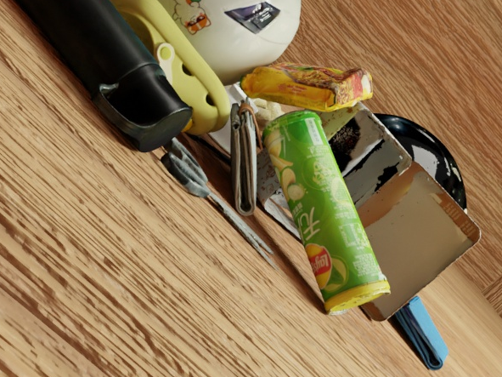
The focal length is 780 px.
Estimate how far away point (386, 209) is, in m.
0.919
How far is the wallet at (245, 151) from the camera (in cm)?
87.4
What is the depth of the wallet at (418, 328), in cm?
111.7
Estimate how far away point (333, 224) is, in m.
0.814
